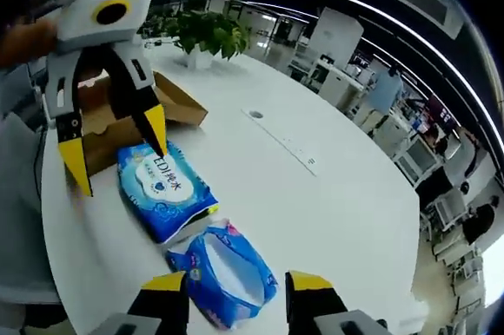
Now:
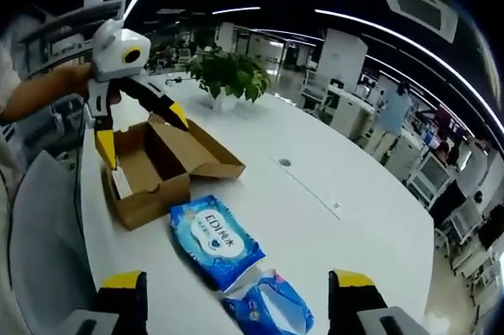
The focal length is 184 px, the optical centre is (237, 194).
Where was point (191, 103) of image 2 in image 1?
[166, 62]
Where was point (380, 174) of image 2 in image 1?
[363, 142]
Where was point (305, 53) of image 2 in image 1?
[298, 29]
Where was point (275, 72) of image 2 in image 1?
[264, 45]
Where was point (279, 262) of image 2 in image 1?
[237, 215]
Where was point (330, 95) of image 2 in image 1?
[318, 69]
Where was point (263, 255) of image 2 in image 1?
[215, 201]
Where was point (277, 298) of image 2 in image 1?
[227, 253]
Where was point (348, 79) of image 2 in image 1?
[340, 57]
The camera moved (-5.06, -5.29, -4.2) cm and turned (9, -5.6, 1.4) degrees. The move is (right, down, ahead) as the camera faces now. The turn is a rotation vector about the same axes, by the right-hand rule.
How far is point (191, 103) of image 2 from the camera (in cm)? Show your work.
Match in image 1: (166, 62)
Lens distortion: too large to triangulate
Depth ≈ 83.9 cm
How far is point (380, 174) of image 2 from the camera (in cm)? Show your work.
Match in image 1: (363, 142)
Lens distortion: too large to triangulate
Depth ≈ 65.6 cm
